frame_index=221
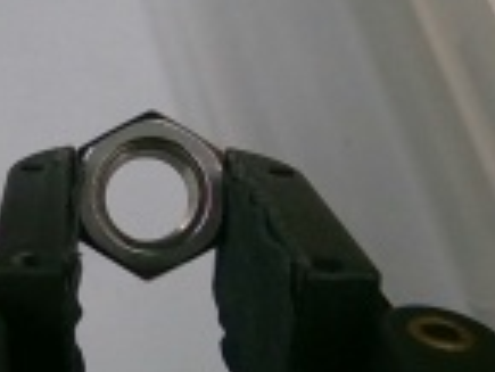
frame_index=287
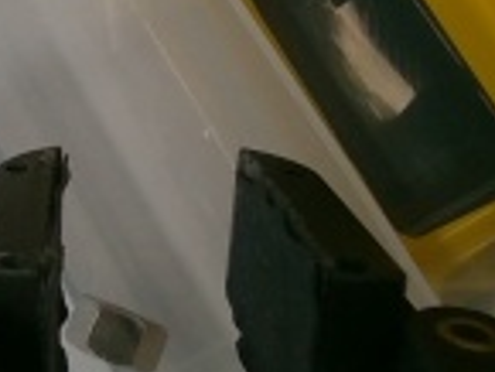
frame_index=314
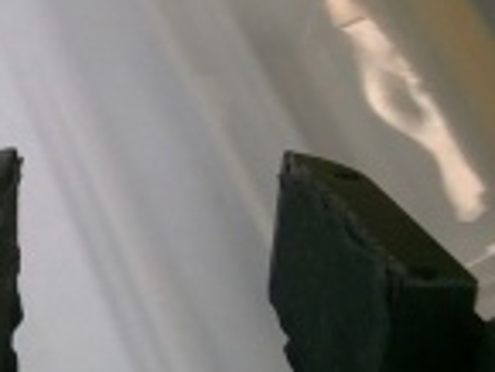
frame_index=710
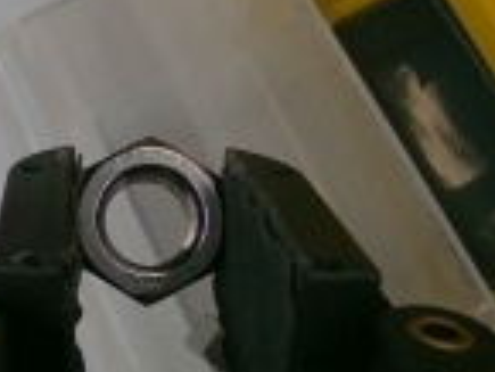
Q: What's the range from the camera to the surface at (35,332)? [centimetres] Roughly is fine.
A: Approximately 7 cm
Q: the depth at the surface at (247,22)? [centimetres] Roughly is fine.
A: Approximately 24 cm
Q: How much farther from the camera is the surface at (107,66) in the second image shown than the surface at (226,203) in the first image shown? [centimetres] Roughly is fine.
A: 12 cm
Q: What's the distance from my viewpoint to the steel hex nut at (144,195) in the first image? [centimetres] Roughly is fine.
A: Approximately 23 cm
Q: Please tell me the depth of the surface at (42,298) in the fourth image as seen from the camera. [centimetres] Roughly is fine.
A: Approximately 7 cm
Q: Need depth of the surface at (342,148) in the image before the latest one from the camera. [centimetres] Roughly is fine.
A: Approximately 27 cm
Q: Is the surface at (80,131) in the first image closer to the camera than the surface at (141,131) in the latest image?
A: Yes
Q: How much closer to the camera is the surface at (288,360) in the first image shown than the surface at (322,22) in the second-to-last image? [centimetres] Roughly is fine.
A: 20 cm
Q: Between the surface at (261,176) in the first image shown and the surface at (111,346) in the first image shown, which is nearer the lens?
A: The surface at (261,176) in the first image shown
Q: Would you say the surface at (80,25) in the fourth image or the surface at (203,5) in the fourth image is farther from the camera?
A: The surface at (203,5) in the fourth image
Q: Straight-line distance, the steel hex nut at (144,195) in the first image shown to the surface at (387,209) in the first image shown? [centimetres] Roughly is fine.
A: Approximately 7 cm
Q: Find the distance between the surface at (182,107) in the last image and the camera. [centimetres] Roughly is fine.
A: Approximately 28 cm
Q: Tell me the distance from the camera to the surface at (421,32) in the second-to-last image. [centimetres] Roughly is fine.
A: Approximately 26 cm
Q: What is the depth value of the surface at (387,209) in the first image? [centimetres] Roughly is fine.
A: Approximately 24 cm
